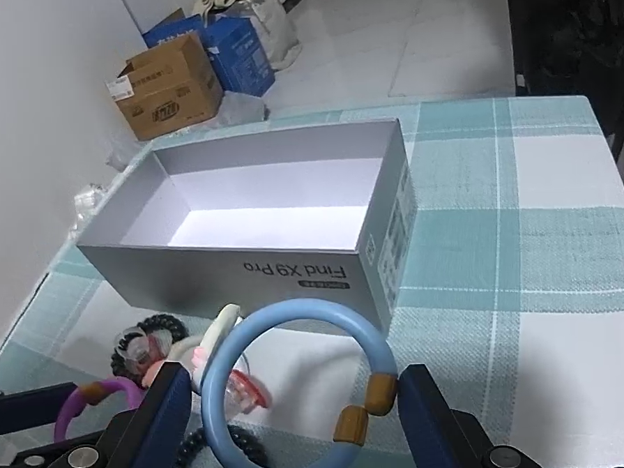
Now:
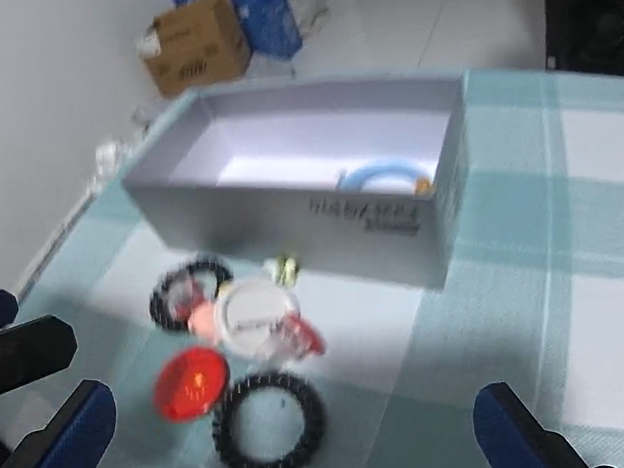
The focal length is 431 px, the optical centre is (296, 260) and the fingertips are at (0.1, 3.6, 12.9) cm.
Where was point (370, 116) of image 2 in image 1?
[312, 164]
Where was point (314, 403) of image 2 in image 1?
[261, 454]
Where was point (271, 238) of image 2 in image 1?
[219, 295]
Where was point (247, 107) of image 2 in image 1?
[198, 159]
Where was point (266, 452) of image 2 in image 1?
out of view
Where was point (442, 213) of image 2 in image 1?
[374, 264]
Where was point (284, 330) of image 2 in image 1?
[230, 386]
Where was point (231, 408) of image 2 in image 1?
[186, 459]
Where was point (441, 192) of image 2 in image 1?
[371, 244]
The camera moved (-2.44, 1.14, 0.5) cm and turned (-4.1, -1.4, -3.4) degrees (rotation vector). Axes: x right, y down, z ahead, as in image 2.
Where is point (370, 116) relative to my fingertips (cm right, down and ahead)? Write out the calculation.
Match in image 1: (312, 164)
Lens distortion: too large to triangulate
Estimated depth ≈ 25.1 cm
Right of the camera ≈ 4.5 cm
Down from the camera ≈ -8.8 cm
Offset = (right, down, depth) − fingertips = (4.5, -8.8, 25.1) − (0.1, 3.6, 12.9) = (4.4, -12.4, 12.2) cm
Between the fingers? no
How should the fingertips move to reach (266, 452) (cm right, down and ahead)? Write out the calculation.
Match in image 1: out of view, so can't triangulate
Estimated depth ≈ 17.6 cm
Right of the camera ≈ -1.3 cm
Down from the camera ≈ 8.4 cm
Offset = (right, down, depth) − fingertips = (-1.3, 8.4, 17.6) − (0.1, 3.6, 12.9) = (-1.4, 4.8, 4.7) cm
Between the fingers? no
